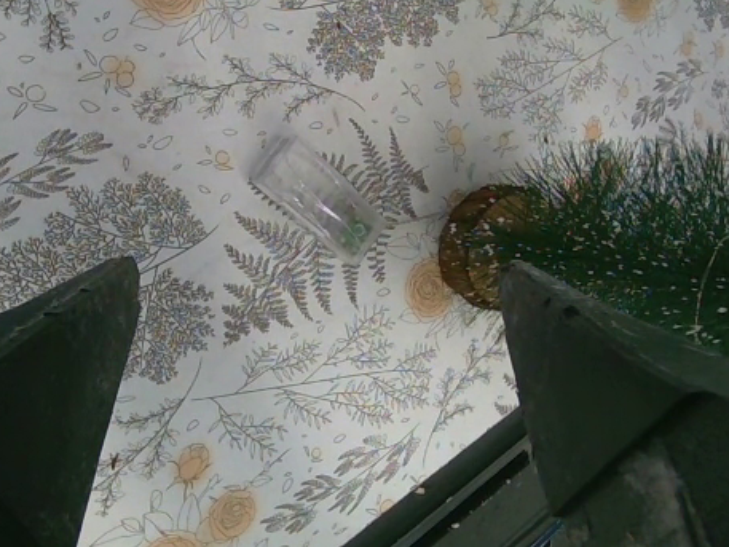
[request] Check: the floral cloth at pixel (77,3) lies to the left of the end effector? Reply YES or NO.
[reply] YES.
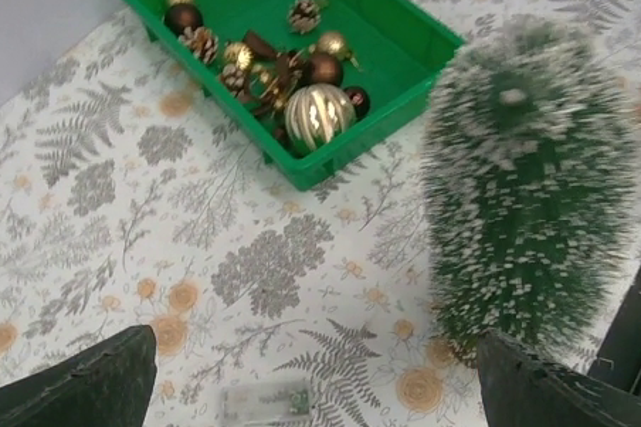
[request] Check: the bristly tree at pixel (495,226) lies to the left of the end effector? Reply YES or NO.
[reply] NO.
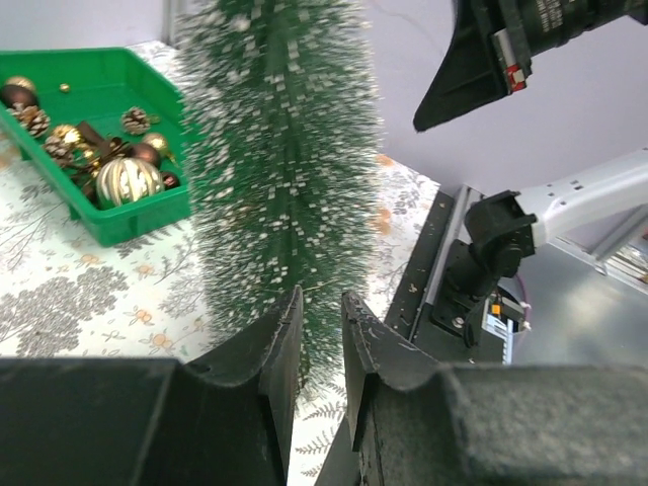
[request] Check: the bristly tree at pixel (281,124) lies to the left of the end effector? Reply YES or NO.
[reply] YES.
